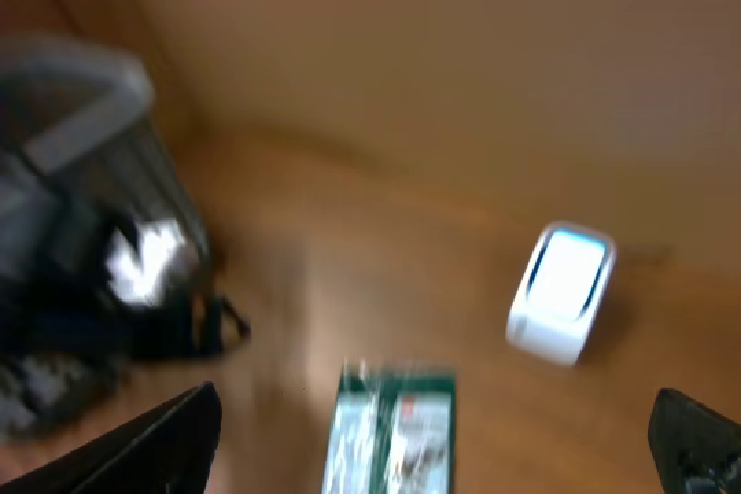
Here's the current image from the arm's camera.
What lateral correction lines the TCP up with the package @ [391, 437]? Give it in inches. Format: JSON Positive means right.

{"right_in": -2}

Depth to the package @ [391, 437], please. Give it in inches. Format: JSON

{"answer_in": 20}

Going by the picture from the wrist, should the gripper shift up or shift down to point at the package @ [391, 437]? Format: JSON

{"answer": "down"}

